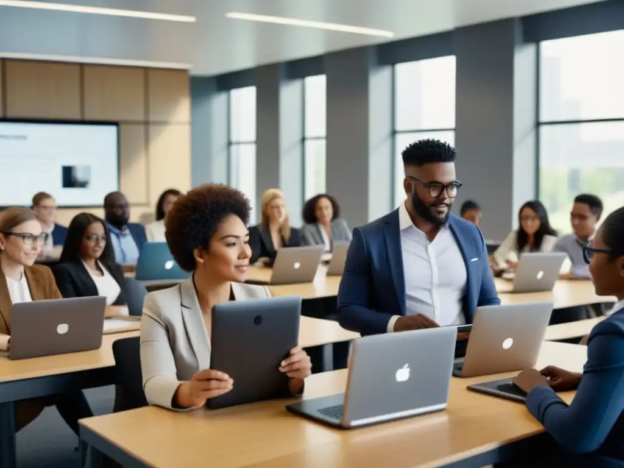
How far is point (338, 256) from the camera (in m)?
6.113
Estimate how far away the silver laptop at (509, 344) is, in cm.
260.0
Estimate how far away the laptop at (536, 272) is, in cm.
515.6
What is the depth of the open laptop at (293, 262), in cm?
562.1
